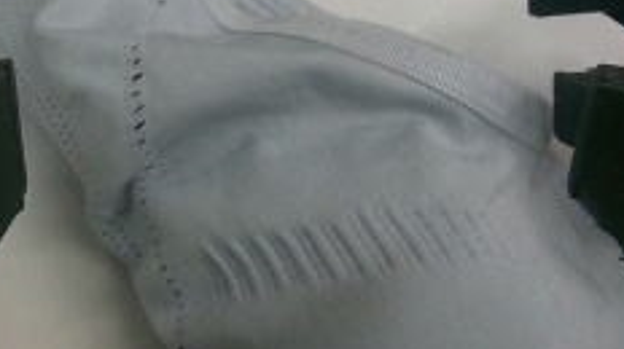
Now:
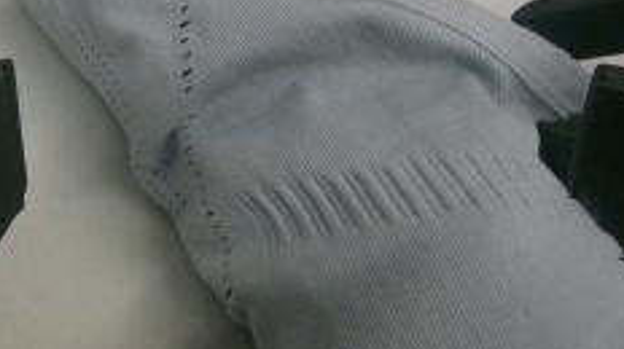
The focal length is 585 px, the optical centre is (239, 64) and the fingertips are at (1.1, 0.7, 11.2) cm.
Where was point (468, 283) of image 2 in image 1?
[411, 342]
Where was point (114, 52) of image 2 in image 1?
[68, 104]
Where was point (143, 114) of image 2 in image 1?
[98, 166]
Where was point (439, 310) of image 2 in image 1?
out of view
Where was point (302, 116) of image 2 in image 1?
[255, 169]
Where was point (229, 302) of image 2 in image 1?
out of view
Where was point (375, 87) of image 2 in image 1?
[328, 137]
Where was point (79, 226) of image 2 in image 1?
[34, 283]
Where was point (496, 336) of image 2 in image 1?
out of view
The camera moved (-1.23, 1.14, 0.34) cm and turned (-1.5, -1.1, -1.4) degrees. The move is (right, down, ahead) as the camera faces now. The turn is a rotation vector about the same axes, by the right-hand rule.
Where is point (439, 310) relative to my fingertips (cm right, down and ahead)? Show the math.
In image 1: out of view, so can't triangulate
Depth by eye ≈ 12.3 cm
Right of the camera = (x − centre x) × depth / focal length = (439 − 239) × 12.3 / 585 = 4.2 cm
Down from the camera = (y − centre y) × depth / focal length = (310 − 64) × 12.3 / 585 = 5.2 cm
Offset = (right, down, depth) − fingertips = (4.2, 5.2, 12.3) − (1.1, 0.7, 11.2) = (3.1, 4.5, 1.1) cm
Between the fingers? no
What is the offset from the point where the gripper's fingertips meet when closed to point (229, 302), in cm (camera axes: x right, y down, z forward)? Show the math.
In image 1: out of view, so can't triangulate
Depth by eye ≈ 14.8 cm
Right of the camera = (x − centre x) × depth / focal length = (229 − 239) × 14.8 / 585 = -0.3 cm
Down from the camera = (y − centre y) × depth / focal length = (302 − 64) × 14.8 / 585 = 6.0 cm
Offset = (right, down, depth) − fingertips = (-0.3, 6.0, 14.8) − (1.1, 0.7, 11.2) = (-1.4, 5.3, 3.6) cm
Between the fingers? no
